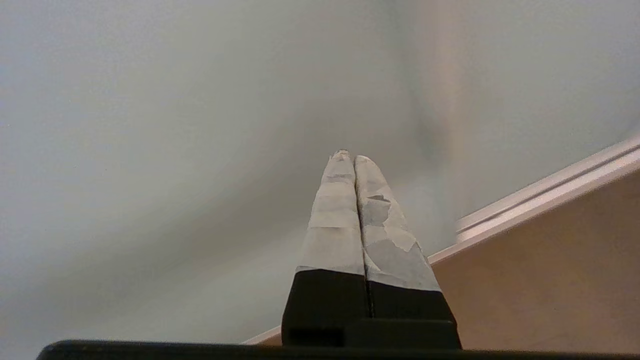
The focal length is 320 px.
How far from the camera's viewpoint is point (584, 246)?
2.518 ft

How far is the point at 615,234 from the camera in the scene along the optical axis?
757mm

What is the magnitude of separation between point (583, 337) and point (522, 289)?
143 mm

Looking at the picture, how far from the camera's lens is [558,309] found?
73.2cm

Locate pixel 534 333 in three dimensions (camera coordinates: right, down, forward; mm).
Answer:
(485, 351, 726)

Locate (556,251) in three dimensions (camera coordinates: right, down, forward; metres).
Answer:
(0.574, 0.175, 0.782)

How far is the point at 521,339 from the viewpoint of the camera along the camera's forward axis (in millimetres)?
730

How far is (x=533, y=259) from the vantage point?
0.791 metres

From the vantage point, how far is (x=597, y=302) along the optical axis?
0.714 meters

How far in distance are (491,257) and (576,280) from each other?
0.600 ft

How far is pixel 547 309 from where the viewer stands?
73.9cm

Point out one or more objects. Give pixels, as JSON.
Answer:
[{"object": "door panel", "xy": [150, 125]}]

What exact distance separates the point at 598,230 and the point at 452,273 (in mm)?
361

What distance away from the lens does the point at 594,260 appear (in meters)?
0.749
